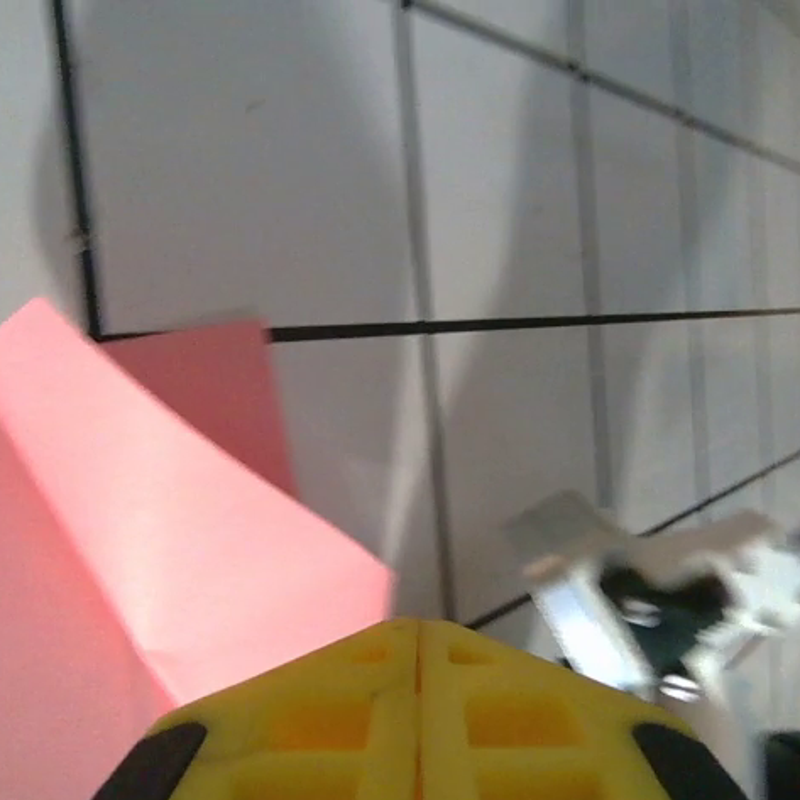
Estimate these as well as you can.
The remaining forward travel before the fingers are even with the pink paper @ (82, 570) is 4.0 cm.
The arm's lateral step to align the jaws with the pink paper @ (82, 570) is 6.9 cm left.
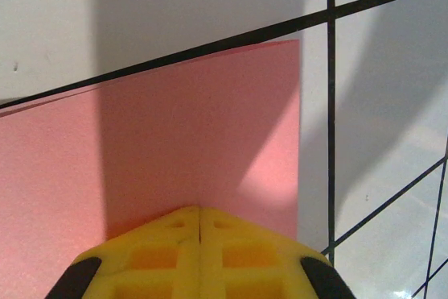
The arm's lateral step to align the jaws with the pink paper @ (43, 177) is 3.3 cm left.
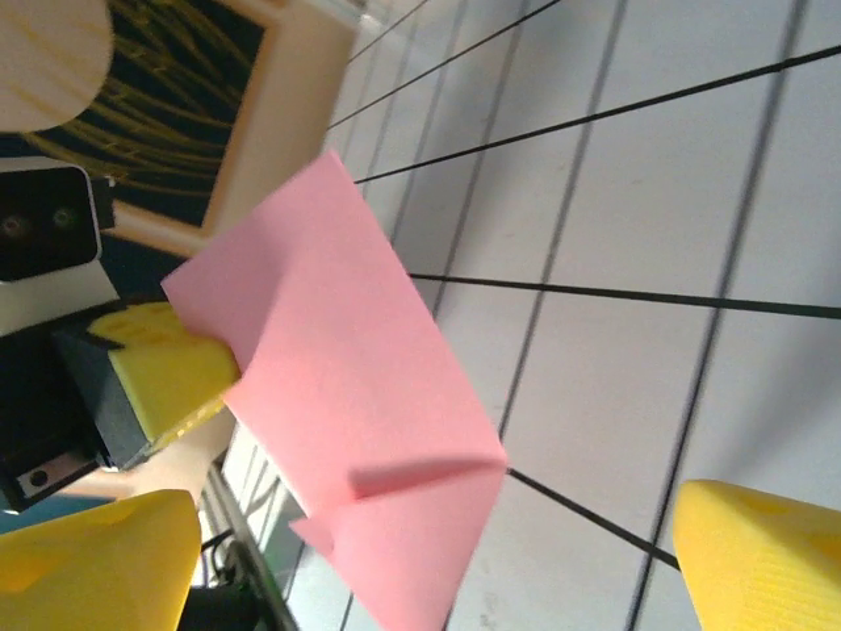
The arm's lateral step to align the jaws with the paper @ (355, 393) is 2.3 cm left.
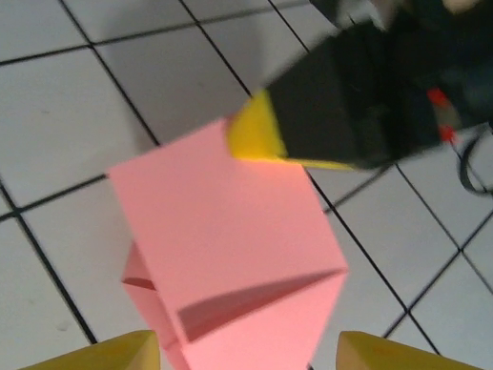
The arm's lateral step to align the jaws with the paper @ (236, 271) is 0.5 cm left.
